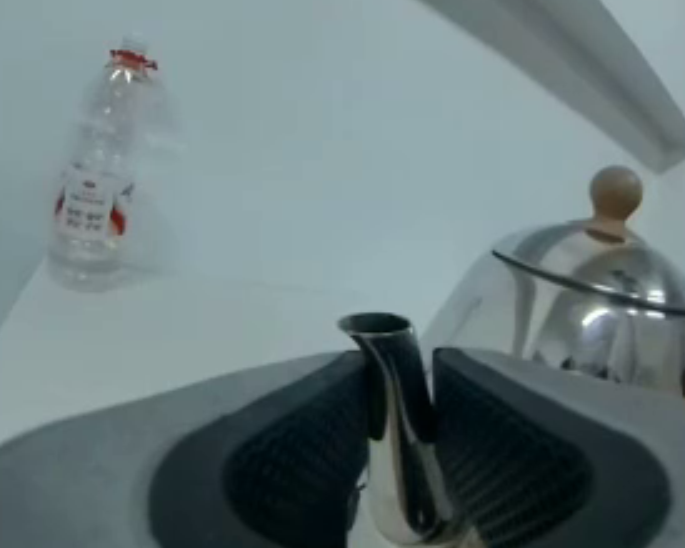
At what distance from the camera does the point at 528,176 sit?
30.88 inches

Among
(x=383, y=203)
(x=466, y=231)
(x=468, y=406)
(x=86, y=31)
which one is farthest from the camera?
(x=466, y=231)

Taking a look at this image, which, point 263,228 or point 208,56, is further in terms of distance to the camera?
point 263,228

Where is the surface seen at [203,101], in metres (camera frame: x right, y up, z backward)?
(-0.195, 0.223, -0.467)

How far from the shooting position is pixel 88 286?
0.452m

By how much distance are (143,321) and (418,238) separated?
48.7cm

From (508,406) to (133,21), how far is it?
0.547 m

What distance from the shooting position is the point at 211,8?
0.412 meters

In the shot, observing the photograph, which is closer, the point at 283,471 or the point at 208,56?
the point at 283,471

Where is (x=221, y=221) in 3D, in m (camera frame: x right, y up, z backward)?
(-0.180, 0.073, -0.555)

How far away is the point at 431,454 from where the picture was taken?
0.393 feet

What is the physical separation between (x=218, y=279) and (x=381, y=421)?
20.42 inches

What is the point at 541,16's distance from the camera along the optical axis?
60.8 cm

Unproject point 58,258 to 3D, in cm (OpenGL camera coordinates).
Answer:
(-34.7, 0.2, -42.5)

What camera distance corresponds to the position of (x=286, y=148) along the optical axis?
0.544 m

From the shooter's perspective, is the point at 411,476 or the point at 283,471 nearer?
the point at 283,471

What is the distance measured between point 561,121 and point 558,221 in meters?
0.279

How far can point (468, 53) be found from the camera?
585mm

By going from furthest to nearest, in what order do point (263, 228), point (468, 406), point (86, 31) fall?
point (263, 228) → point (86, 31) → point (468, 406)

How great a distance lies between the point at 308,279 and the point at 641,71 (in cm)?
92.5

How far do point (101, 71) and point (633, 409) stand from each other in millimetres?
565

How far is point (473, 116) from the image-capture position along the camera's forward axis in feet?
2.132

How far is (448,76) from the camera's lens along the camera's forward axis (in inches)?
23.28
